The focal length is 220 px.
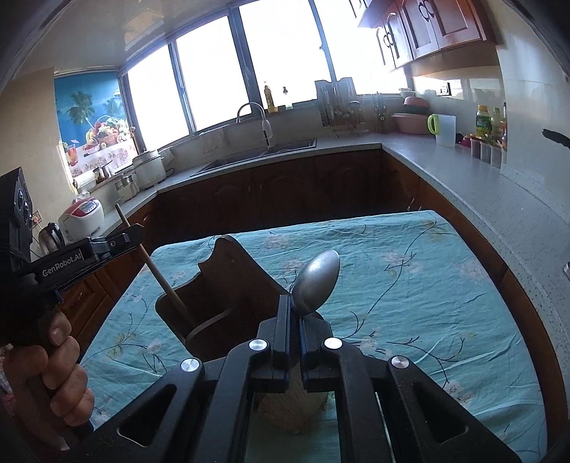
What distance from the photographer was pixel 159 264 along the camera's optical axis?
511 millimetres

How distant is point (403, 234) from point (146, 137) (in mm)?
2465

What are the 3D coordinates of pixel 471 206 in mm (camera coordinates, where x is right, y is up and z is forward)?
(378, 79, 335)

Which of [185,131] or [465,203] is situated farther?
[185,131]

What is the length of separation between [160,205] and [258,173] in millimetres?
751

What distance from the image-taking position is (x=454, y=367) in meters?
0.17

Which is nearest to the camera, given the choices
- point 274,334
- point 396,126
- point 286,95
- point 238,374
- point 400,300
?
point 238,374

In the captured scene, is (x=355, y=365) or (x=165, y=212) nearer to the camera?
(x=355, y=365)

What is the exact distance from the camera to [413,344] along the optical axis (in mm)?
217

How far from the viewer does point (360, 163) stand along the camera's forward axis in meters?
1.04

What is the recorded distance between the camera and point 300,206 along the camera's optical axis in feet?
4.06

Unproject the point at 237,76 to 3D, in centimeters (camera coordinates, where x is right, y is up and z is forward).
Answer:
(-43.9, 142.6, 141.8)

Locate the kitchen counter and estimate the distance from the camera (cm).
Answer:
(445, 167), 53.9 cm

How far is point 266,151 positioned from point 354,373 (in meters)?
1.47

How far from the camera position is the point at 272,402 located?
0.366 ft

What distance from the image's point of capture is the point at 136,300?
15.82 inches

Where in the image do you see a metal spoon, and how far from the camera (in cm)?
(315, 281), 10.1 cm

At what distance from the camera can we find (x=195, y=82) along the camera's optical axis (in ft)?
4.77

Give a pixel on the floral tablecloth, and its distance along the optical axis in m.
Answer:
(410, 285), 0.296 m

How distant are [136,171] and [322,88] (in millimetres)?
1561
